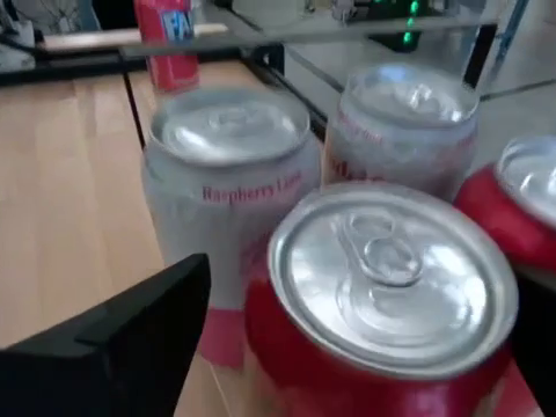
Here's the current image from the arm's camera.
the pink-and-white can seen at (232,160)/the red can seen at (165,21) closer to jaws: The pink-and-white can.
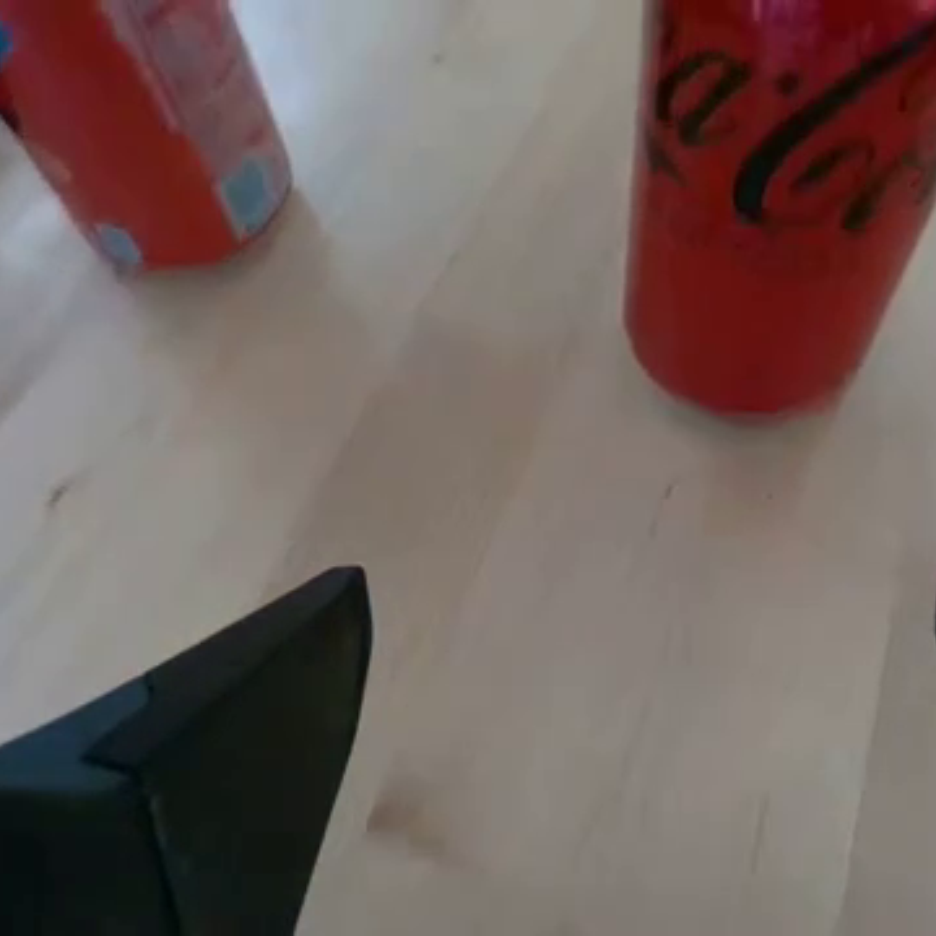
the red can seen at (809,105)/the Spindrift can seen at (120,79) closer to jaws: The red can.
